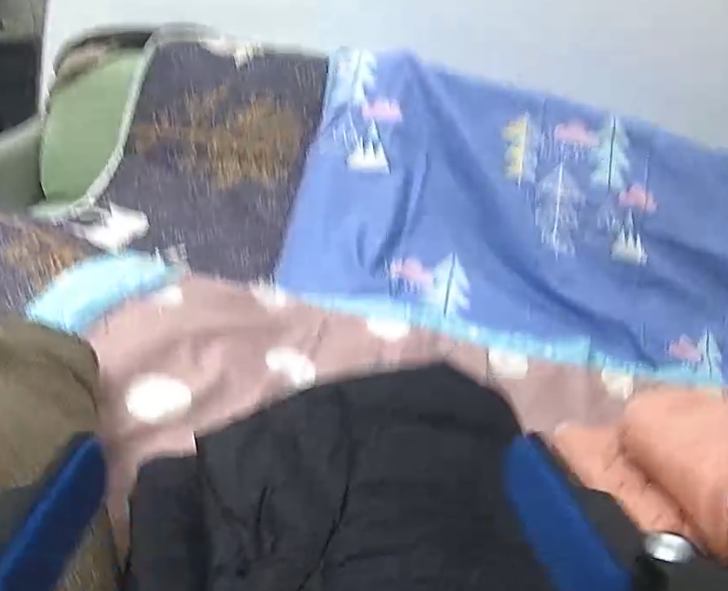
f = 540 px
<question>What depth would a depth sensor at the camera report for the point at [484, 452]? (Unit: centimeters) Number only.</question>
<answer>34.4</answer>
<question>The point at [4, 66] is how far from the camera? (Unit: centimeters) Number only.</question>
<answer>235.6</answer>
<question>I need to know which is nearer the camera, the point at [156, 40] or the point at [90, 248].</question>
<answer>point at [90, 248]</answer>
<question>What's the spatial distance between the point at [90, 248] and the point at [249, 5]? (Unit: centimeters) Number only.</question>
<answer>80.1</answer>
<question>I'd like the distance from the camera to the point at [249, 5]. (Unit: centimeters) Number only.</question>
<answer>116.0</answer>
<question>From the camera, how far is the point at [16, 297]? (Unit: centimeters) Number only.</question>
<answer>54.5</answer>
